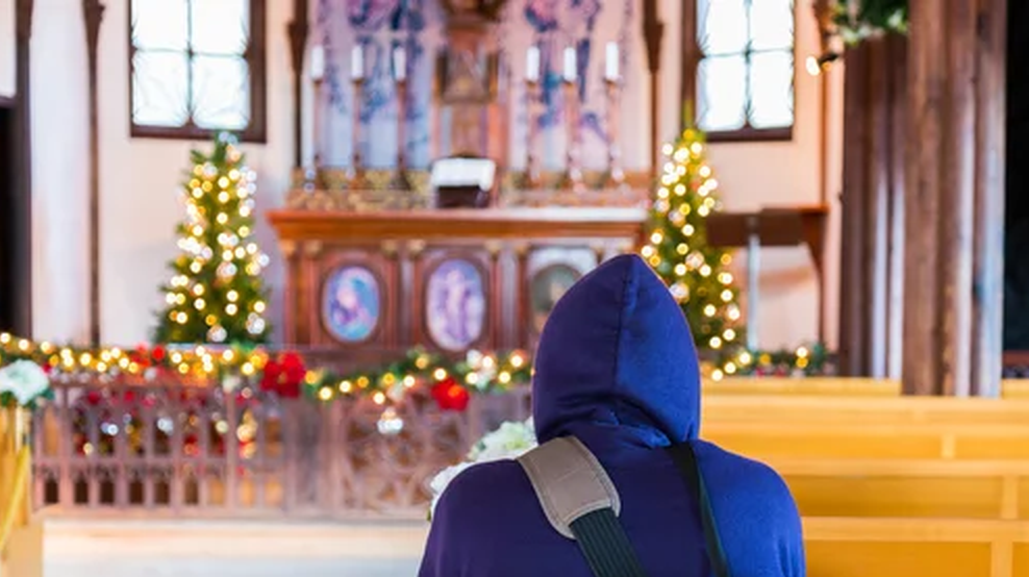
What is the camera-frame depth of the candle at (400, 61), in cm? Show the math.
Edge pixels: (399, 44), (399, 82)
Real span across the view ≈ 36.8 cm
Span in pixels = 82 − 44 = 38 px
Focal length ≈ 1720 px
Distance = focal length × real span ÷ span in pixels = 1720 × 36.8 ÷ 38 = 1665.7 cm
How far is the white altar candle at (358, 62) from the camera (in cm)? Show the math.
Edge pixels: (357, 43), (357, 80)
Real span across the view ≈ 35.4 cm
Span in pixels = 80 − 43 = 37 px
Distance = focal length × real span ÷ span in pixels = 1720 × 35.4 ÷ 37 = 1645.6 cm
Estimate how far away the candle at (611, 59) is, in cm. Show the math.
Edge pixels: (612, 41), (612, 82)
Real span across the view ≈ 38.1 cm
Span in pixels = 82 − 41 = 41 px
Distance = focal length × real span ÷ span in pixels = 1720 × 38.1 ÷ 41 = 1598.3 cm
